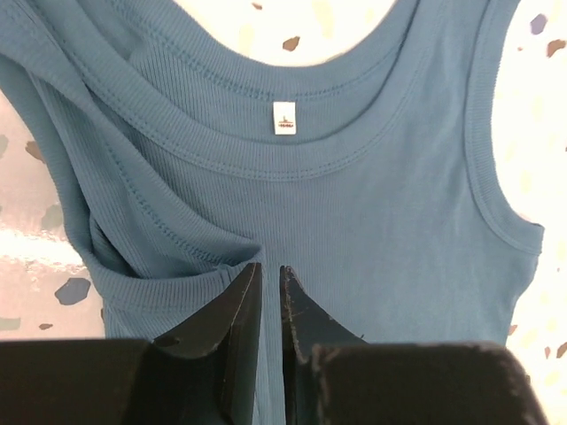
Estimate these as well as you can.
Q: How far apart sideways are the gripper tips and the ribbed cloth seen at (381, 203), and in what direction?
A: right 64 mm
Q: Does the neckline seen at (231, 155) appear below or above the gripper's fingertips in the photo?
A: above
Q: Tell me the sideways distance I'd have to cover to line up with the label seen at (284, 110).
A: right 6 mm
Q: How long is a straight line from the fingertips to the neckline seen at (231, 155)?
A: 64 mm
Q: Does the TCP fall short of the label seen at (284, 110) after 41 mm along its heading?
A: yes
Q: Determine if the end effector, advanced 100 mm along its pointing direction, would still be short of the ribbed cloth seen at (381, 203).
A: no
